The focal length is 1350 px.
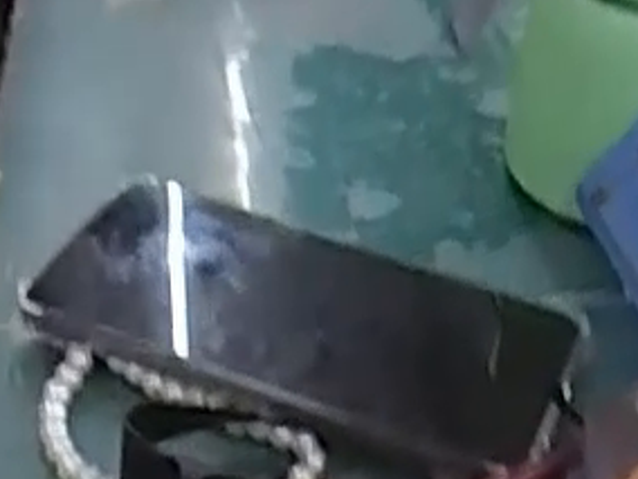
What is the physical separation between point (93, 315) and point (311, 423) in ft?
0.250

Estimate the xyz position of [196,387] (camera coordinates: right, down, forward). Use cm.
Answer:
(-3.6, 4.3, 40.0)

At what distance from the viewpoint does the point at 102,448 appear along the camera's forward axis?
0.410 meters

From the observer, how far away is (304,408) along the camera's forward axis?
1.279 feet

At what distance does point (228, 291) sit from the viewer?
431mm

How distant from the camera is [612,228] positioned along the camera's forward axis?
44.6cm

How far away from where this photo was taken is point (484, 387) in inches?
15.70

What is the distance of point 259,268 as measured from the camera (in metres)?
0.437

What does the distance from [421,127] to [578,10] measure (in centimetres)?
9.3

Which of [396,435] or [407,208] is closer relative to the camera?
[396,435]

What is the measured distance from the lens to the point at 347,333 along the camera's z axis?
0.411 m

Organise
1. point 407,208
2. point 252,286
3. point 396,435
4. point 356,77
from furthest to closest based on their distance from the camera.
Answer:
point 356,77 > point 407,208 > point 252,286 > point 396,435

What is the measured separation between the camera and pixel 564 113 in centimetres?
48.9

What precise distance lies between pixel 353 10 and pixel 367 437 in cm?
36.8

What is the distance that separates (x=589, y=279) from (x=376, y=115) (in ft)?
0.367

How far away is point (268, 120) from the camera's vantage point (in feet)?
1.825

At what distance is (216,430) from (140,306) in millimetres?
50

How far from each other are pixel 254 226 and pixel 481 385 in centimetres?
9.8

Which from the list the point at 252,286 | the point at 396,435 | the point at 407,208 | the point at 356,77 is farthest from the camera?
the point at 356,77

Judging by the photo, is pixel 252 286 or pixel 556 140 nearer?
pixel 252 286

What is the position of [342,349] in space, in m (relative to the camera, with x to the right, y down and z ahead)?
(0.007, 0.033, 0.407)

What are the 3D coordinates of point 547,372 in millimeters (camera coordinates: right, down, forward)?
(69, 40, 406)

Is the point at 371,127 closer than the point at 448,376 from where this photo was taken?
No
